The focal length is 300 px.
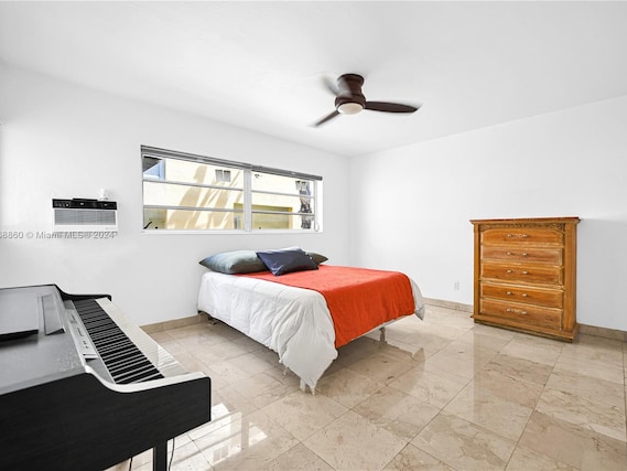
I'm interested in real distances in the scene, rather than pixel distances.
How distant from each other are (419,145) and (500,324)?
9.14 feet

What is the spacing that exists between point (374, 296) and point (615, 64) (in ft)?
9.21

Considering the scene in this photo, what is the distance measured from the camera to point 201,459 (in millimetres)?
1556

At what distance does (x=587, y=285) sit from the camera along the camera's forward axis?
10.5 feet

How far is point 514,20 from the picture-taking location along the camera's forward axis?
1963 mm

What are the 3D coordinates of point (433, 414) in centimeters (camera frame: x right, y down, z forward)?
(75, 111, 186)

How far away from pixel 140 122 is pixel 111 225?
1.15m

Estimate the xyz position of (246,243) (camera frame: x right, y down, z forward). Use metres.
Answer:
(-0.91, 0.10, 4.21)

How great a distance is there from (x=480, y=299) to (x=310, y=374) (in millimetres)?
2524

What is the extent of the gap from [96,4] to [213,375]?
8.67 ft

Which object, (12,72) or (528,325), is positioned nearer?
(12,72)

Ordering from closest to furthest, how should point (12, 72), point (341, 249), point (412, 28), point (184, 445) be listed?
point (184, 445)
point (412, 28)
point (12, 72)
point (341, 249)

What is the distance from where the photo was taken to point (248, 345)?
304 centimetres

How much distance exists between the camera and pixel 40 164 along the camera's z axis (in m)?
2.81

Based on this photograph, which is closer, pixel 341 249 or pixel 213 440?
pixel 213 440

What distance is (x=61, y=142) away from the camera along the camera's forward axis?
291 centimetres

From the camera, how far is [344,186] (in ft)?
18.5

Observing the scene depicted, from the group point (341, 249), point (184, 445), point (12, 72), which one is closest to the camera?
point (184, 445)

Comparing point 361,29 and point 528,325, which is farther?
point 528,325

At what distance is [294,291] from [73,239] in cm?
223

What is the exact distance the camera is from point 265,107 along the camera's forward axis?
344 cm

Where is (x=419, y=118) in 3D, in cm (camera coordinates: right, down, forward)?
(131, -144, 369)

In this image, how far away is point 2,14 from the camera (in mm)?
2066
